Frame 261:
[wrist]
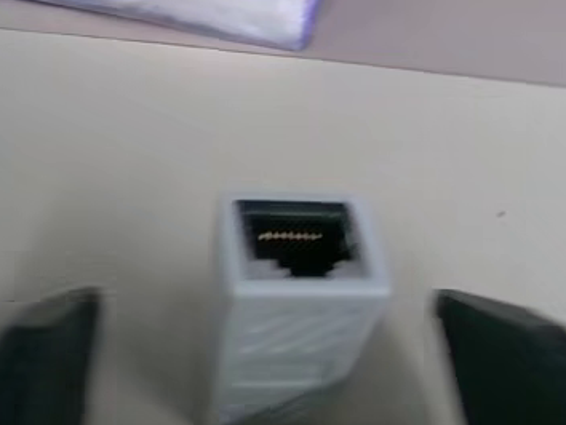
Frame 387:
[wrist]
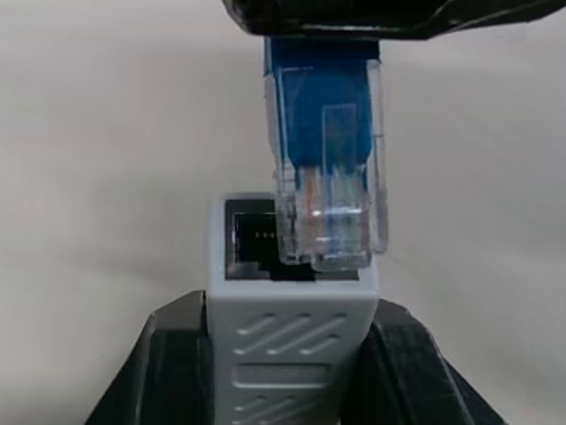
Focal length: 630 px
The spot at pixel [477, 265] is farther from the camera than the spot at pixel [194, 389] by 2.5 inches.
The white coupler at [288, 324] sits 3.1 inches from the camera.
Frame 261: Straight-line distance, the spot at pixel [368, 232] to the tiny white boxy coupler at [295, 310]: 0.6 inches.
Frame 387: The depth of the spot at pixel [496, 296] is 5.0 inches.
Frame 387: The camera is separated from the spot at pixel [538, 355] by 4.6 inches.
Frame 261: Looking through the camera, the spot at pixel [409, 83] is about 7.1 inches away.
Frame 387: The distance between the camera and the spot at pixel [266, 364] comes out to 3.3 inches.
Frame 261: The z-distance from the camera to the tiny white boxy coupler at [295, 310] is 3.3 inches.
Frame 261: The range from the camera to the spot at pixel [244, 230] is 3.5 inches.
